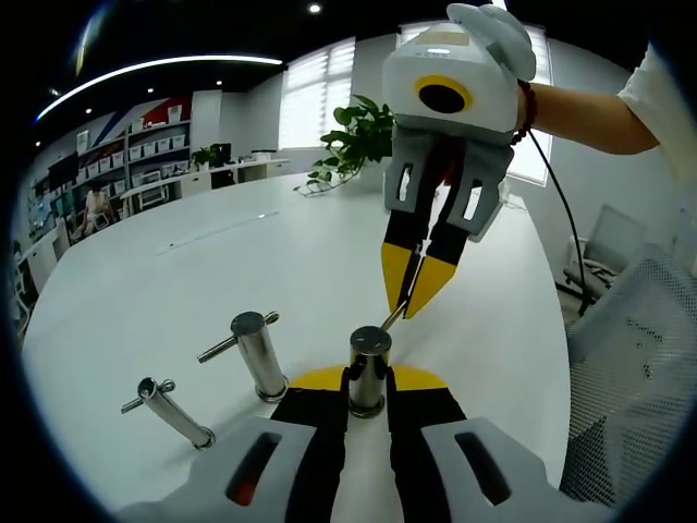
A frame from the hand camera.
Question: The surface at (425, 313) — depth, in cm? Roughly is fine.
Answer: Roughly 22 centimetres.

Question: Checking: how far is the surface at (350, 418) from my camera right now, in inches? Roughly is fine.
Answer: Around 5 inches.

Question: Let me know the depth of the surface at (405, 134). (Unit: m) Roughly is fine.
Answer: Depth: 0.13 metres.

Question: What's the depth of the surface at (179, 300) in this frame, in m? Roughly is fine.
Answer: I'd say 0.20 metres.

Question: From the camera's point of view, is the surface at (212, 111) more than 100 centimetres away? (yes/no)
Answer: yes

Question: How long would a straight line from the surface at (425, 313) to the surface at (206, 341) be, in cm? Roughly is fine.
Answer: That's roughly 21 centimetres.

